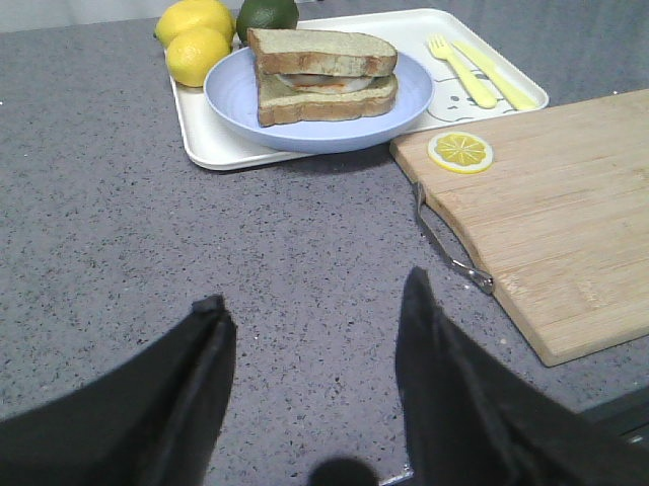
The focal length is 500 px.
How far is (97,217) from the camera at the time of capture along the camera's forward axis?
0.399 meters

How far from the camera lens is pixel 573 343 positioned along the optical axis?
1.033ft

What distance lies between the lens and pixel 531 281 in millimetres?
349

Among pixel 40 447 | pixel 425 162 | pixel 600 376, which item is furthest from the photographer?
pixel 425 162

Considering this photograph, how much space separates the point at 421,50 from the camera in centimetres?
62.2

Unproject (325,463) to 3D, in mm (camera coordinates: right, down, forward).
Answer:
(0, 135, 278)

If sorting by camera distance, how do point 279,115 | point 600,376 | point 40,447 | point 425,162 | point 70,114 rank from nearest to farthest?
point 40,447
point 600,376
point 425,162
point 279,115
point 70,114

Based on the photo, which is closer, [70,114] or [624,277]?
[624,277]

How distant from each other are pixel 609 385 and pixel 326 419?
0.179 metres

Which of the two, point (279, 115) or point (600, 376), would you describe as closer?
point (600, 376)

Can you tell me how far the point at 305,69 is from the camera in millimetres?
451

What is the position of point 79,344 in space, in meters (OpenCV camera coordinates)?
(-0.156, 0.079, 0.319)

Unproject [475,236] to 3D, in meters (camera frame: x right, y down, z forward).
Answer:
(0.114, 0.012, 0.378)

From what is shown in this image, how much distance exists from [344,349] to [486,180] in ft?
0.657

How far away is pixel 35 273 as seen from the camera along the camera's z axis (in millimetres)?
357

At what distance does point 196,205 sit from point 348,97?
0.176 meters

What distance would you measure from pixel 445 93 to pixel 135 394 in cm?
52.9

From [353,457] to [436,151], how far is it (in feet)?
0.886

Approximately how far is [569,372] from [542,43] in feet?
1.581

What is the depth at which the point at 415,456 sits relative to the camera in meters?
0.106

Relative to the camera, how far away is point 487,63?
1.950ft

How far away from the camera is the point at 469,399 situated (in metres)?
0.082

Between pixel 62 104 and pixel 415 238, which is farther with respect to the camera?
pixel 62 104
